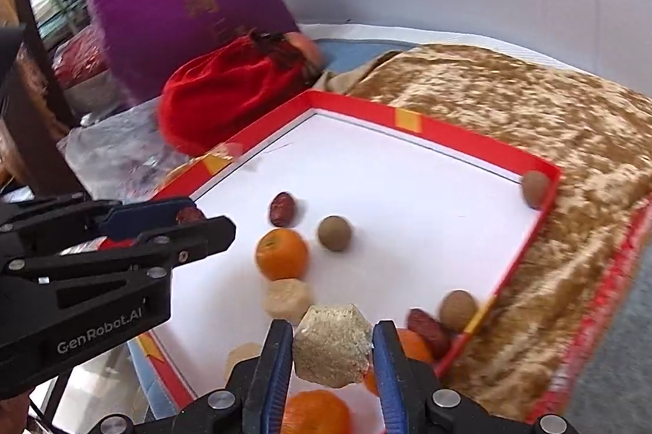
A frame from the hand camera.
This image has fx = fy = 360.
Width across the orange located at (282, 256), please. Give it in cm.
3.2
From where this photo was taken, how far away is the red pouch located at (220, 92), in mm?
331
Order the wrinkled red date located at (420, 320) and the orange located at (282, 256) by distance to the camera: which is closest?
wrinkled red date
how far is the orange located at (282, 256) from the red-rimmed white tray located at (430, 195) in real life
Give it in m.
0.115
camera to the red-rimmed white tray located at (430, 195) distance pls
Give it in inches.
10.0
